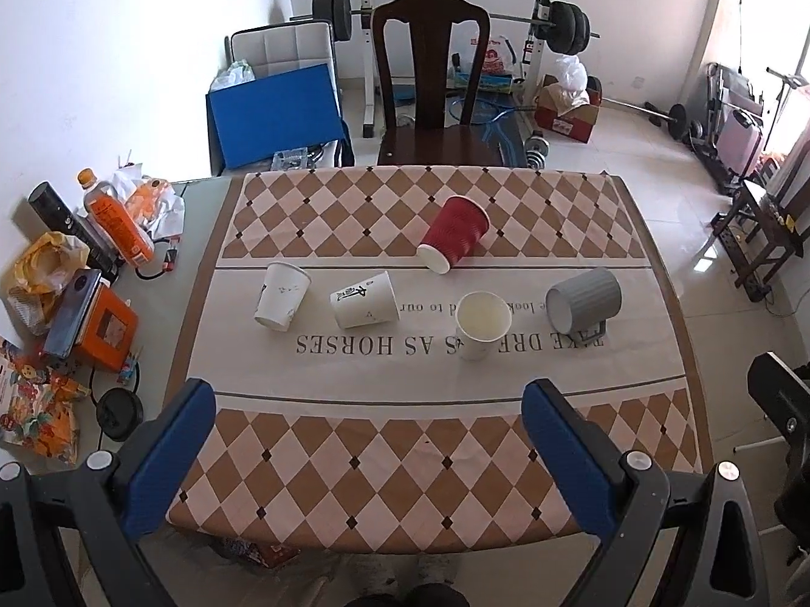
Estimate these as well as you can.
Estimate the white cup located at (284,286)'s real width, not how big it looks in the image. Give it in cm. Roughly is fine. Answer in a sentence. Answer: The width across the white cup located at (284,286) works out to 6 centimetres.
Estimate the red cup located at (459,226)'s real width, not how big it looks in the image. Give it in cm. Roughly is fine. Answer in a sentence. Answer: The width across the red cup located at (459,226) works out to 8 centimetres.
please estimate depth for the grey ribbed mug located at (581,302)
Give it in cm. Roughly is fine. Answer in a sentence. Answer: The grey ribbed mug located at (581,302) is at a depth of 47 centimetres.
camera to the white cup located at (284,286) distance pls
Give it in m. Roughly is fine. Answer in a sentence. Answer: The white cup located at (284,286) appears at a camera distance of 0.54 metres.
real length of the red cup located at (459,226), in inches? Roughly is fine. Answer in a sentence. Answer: The length of the red cup located at (459,226) is about 5 inches.
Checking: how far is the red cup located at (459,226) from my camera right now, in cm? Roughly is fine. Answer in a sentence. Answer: The estimated depth of the red cup located at (459,226) from the camera is 57 centimetres.
